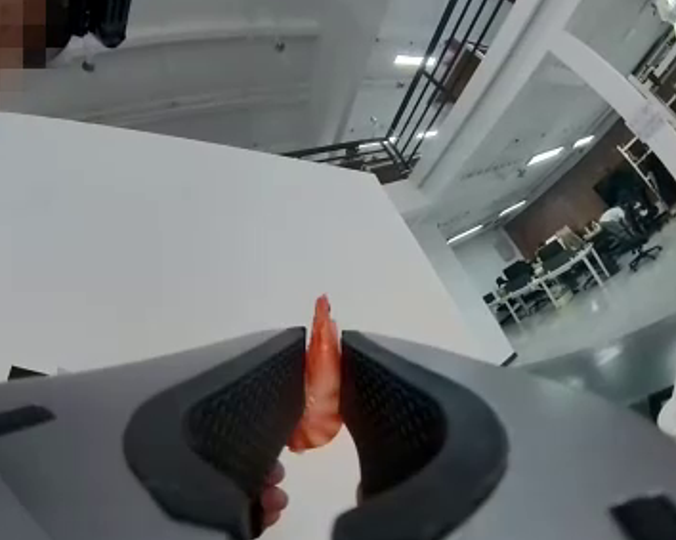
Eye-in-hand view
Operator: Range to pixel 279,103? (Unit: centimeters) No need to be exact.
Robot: 505cm
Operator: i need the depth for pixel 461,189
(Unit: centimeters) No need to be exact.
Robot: 437cm
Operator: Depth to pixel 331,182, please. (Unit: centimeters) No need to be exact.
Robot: 150cm
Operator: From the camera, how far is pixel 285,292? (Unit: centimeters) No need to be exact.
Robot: 114cm
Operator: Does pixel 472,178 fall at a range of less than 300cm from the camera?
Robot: nope
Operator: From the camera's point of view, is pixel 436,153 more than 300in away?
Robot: nope
